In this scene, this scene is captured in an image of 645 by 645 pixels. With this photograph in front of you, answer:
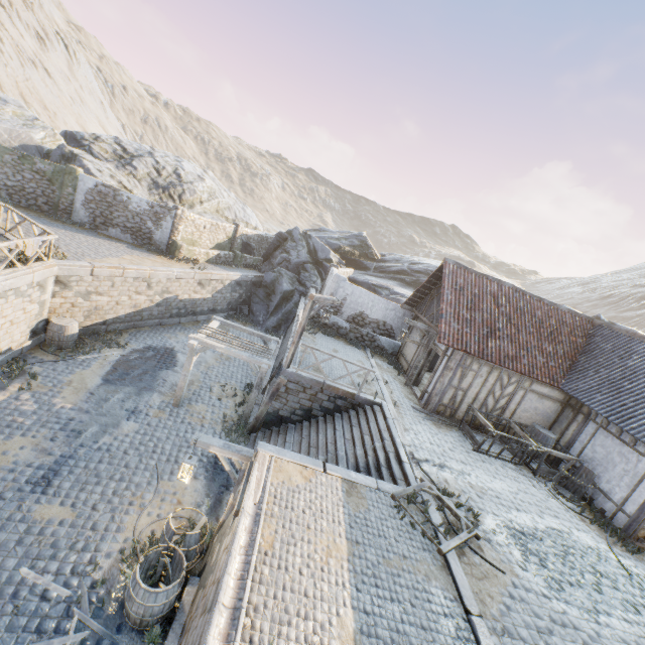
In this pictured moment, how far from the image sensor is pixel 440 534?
7082 mm

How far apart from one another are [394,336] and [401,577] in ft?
45.2

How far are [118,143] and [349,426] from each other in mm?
31812

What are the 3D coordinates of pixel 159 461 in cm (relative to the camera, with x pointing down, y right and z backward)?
(438, -515, -1020)

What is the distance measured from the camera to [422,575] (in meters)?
6.05

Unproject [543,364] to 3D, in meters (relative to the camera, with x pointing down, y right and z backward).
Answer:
(1.70, 8.98, -13.09)

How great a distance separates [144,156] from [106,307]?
1968cm

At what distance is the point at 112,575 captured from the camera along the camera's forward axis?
23.0 ft

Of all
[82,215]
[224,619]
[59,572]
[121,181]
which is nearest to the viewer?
[224,619]

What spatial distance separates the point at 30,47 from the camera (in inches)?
1868

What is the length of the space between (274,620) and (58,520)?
6390 mm

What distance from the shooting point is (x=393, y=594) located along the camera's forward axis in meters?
5.50

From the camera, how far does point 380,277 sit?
3127 cm

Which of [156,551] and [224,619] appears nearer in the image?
[224,619]

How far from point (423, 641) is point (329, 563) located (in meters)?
1.74

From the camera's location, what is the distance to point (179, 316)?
20266 millimetres

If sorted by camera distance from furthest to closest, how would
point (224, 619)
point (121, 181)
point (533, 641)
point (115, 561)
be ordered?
1. point (121, 181)
2. point (115, 561)
3. point (533, 641)
4. point (224, 619)

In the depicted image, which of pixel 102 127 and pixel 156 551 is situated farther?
pixel 102 127

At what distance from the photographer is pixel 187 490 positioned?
379 inches

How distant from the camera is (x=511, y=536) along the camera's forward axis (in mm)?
8000

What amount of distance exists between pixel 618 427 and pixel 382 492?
9106mm

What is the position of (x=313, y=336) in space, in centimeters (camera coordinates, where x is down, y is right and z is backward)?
(72, -45, -1705)
